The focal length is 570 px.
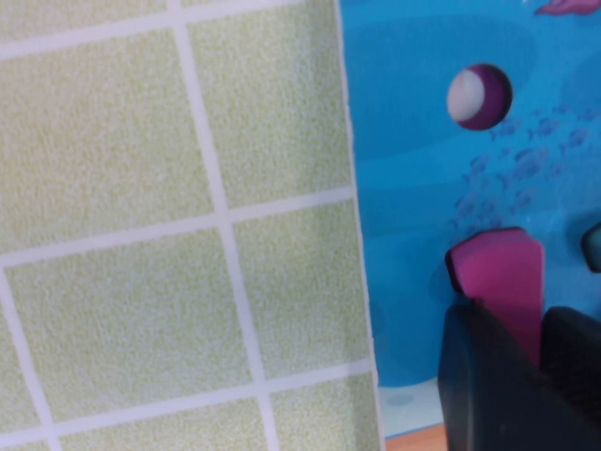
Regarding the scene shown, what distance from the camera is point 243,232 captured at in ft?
0.399

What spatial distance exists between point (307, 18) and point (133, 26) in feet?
0.111

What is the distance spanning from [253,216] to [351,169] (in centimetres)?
2.3

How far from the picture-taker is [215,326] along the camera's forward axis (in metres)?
0.126

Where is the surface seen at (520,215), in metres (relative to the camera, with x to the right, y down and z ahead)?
(0.044, -0.003, 0.116)

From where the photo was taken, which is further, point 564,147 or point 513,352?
point 564,147

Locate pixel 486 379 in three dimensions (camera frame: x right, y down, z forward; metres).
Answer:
(0.027, 0.021, 0.084)

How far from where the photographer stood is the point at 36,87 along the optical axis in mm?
114

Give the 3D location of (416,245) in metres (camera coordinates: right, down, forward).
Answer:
(0.024, 0.003, 0.117)

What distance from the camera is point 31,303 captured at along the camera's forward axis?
12.3 cm

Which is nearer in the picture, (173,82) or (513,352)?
(513,352)

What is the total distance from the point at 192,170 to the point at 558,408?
0.079 metres

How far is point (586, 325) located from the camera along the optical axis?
105mm

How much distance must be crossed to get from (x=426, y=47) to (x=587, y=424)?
0.231 feet

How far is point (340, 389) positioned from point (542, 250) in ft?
0.173

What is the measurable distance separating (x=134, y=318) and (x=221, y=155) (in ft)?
0.132

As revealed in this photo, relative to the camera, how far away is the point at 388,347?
12.4cm

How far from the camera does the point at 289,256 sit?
12.3 centimetres

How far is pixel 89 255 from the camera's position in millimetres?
122

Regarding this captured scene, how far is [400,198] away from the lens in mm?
115
